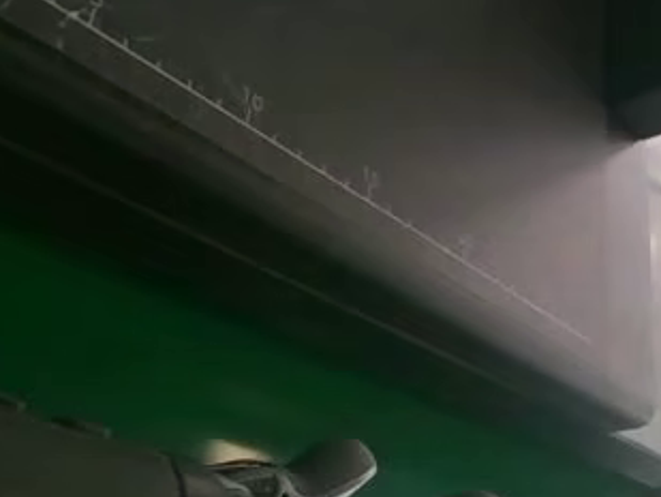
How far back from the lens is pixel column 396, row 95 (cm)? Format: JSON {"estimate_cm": 28.4}
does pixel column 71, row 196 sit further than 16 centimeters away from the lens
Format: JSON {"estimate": true}
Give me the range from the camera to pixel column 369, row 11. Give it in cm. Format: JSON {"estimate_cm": 28.4}
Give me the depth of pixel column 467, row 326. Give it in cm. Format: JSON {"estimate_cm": 29.1}
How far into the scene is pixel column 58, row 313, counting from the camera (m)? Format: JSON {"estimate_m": 0.259}
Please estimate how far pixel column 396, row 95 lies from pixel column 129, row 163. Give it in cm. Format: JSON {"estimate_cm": 9.1}
